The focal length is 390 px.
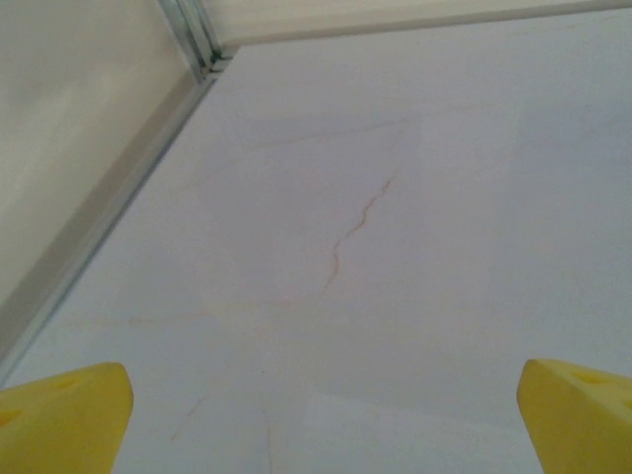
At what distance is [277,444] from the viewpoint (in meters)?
0.180

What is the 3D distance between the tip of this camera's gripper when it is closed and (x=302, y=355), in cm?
11.6

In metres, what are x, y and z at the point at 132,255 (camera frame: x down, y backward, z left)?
(0.014, -0.281, 0.134)

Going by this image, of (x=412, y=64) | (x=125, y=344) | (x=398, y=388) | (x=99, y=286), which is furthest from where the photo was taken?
(x=412, y=64)

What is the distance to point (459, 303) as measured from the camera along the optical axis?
0.670ft

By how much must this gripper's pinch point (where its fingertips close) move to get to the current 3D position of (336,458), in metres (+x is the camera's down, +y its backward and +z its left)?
(0.064, -0.078, -0.007)

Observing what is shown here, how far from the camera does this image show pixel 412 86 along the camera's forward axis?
341mm

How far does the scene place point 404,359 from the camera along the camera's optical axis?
192 millimetres

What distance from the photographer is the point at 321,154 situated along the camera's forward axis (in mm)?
307

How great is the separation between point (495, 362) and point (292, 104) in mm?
279

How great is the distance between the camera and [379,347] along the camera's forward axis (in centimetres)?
19.9

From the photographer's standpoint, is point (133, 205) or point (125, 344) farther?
point (133, 205)

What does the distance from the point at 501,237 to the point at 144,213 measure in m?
0.258

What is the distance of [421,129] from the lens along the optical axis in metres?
0.301

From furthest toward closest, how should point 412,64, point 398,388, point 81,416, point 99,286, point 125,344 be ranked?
1. point 412,64
2. point 99,286
3. point 125,344
4. point 398,388
5. point 81,416

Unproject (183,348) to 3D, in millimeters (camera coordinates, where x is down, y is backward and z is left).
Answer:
(64, -223, 77)

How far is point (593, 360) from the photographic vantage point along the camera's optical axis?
17.4 cm

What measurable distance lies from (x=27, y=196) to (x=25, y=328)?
0.368ft

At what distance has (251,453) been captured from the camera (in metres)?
0.180

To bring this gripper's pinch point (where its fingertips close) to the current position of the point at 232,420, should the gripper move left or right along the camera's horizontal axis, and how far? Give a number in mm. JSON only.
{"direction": "left", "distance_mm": 43}

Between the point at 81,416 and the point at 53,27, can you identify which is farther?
the point at 53,27

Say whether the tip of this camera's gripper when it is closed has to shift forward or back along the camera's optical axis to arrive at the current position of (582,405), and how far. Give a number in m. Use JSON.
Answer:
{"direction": "back", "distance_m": 0.021}

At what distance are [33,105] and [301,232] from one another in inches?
9.70

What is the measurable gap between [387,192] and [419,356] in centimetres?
11.7

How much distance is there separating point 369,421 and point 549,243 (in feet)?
0.453

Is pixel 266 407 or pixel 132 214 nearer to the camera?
pixel 266 407

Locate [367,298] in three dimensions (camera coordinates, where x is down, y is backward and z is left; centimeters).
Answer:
(3.5, -21.8, -2.9)
